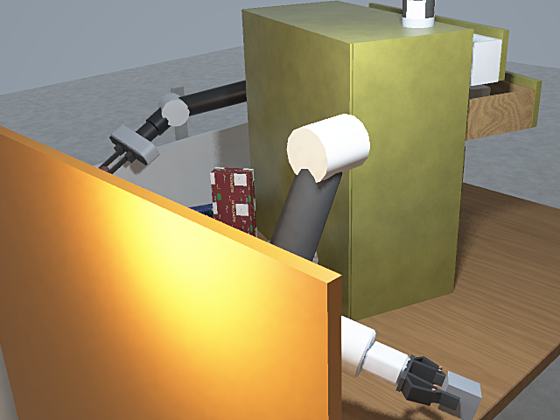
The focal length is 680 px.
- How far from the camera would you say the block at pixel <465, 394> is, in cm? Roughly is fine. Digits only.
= 87
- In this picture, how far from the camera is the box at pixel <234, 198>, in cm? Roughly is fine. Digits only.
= 144
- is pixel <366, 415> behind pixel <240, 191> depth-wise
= no
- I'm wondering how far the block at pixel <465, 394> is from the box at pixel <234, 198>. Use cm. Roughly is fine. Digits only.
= 71
